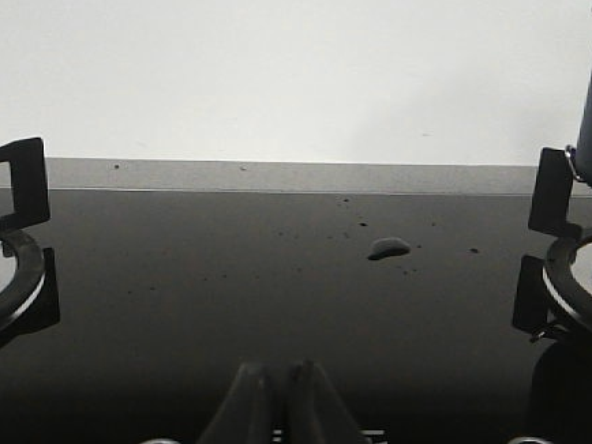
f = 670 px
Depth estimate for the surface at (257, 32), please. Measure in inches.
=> Approximately 20.9 inches.
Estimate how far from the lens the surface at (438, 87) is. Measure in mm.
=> Approximately 556 millimeters.
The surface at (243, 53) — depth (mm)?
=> Approximately 536 millimeters.
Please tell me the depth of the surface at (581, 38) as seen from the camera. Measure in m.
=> Approximately 0.548 meters.
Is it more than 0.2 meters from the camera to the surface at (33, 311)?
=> Yes.
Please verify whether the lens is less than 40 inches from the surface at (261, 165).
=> Yes.
